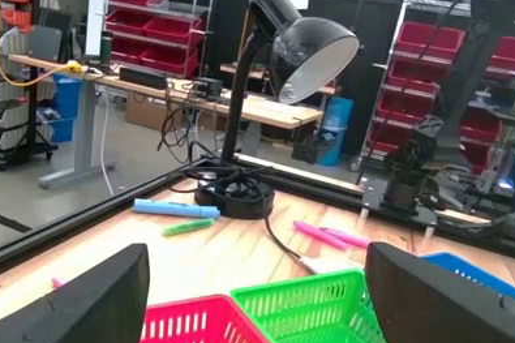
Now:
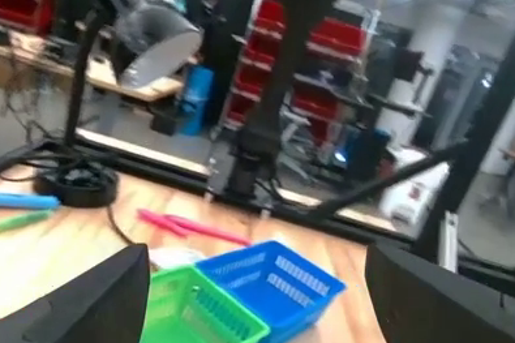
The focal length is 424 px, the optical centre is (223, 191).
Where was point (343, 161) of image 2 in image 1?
[509, 188]
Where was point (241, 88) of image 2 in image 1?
[384, 115]
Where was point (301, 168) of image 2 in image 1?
[455, 198]
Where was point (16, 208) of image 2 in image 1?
[182, 216]
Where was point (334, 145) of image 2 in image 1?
[496, 172]
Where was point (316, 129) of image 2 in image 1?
[473, 155]
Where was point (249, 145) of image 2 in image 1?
[410, 158]
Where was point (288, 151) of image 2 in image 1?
[440, 180]
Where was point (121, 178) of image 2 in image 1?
[275, 193]
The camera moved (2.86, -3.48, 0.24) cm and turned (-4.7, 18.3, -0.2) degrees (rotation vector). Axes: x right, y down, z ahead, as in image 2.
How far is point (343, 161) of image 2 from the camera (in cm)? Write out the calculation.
Match in image 1: (509, 188)
Lens distortion: small
With the camera's turn undone = (509, 188) rotated by (4.7, -18.3, 0.2) degrees = (343, 156)
Disparity in y = 156 - 161 = -5 px, too small to triangulate
Estimated depth ~ 464.7 cm
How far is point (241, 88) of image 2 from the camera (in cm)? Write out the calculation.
Match in image 1: (384, 115)
Lens distortion: small
With the camera's turn undone = (384, 115) rotated by (4.7, -18.3, 0.2) degrees = (243, 85)
Disparity in y = 85 - 88 = -3 px, too small to triangulate
Estimated depth ~ 484.9 cm
